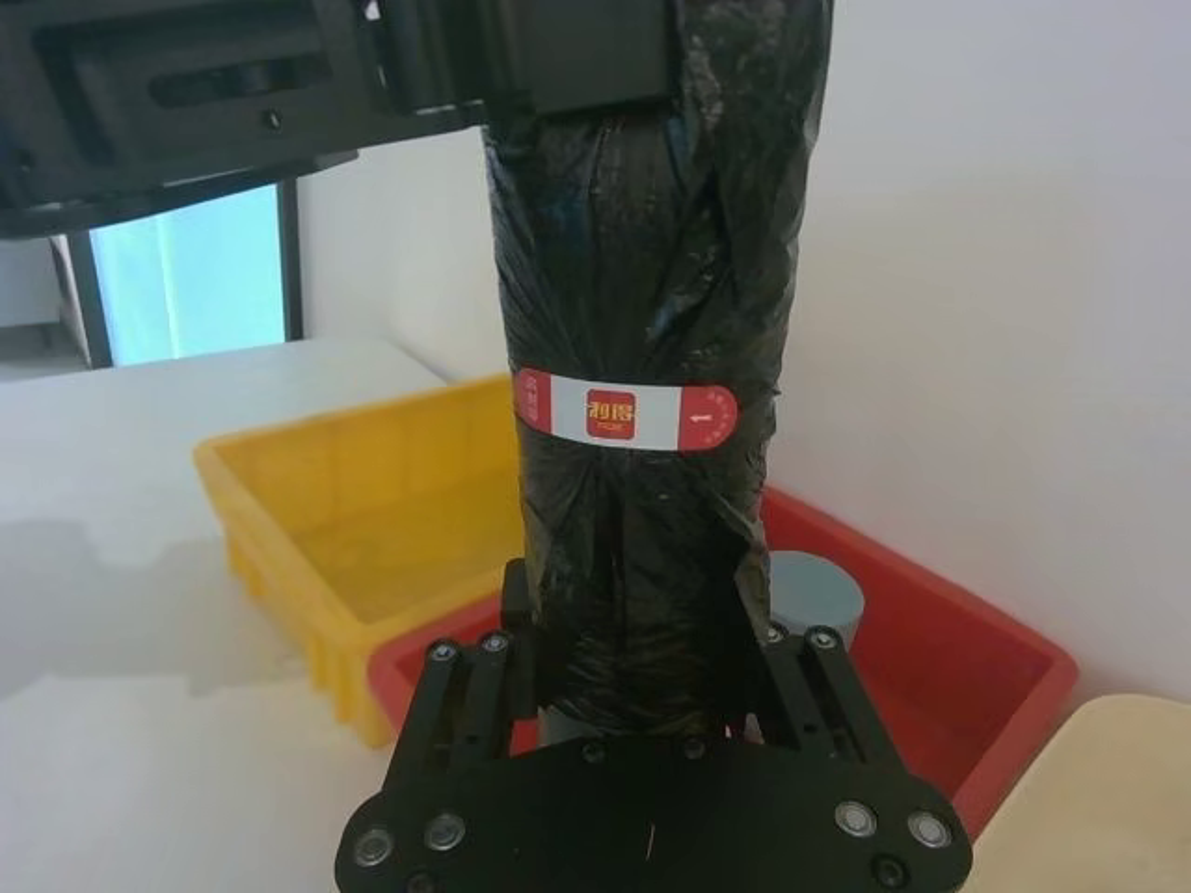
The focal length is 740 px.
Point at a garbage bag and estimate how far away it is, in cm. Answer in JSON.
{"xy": [646, 222], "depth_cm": 9.8}
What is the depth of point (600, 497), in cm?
12.1
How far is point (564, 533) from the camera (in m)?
0.127
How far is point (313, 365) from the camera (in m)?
0.641
